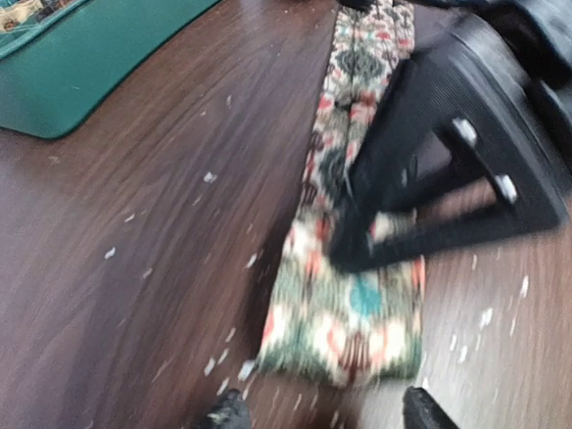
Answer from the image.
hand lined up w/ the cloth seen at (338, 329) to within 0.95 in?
yep

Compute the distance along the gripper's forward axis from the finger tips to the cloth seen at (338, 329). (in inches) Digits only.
0.9

